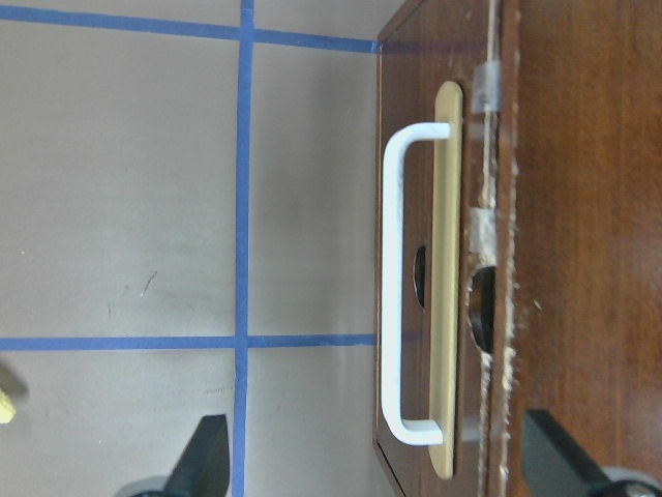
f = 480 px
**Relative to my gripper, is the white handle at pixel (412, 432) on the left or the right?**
right

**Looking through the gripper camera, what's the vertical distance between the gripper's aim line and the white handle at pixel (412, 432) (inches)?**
down: 1.9 inches

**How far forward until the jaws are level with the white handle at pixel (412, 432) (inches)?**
3.4 inches

